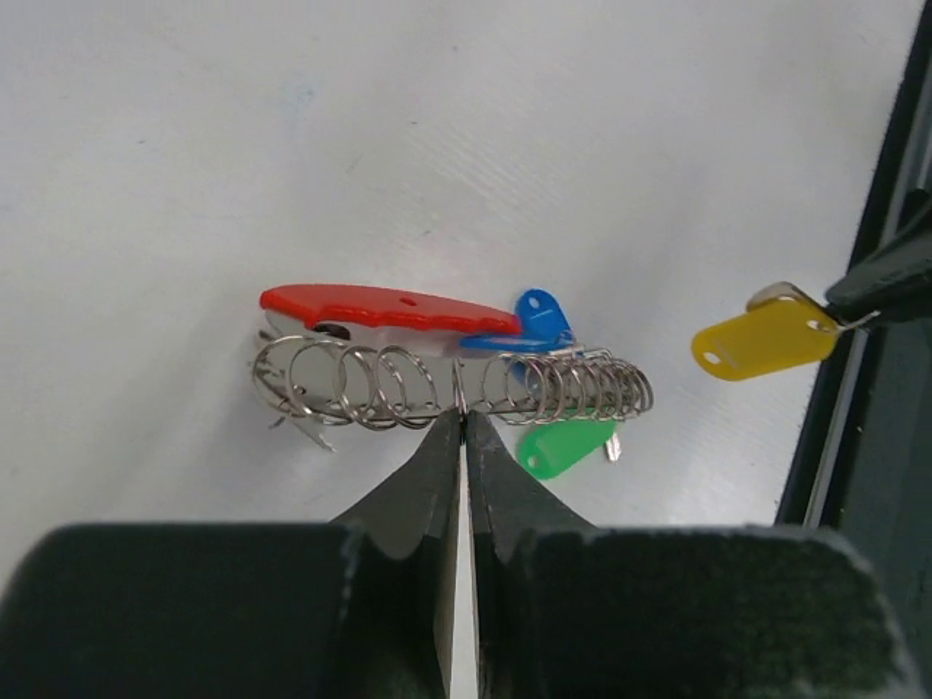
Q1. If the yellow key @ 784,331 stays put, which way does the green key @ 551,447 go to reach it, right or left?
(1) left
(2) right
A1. 2

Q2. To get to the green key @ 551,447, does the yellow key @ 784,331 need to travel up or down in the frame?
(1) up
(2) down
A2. 2

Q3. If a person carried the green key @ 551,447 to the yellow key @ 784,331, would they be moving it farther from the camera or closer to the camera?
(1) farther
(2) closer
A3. 2

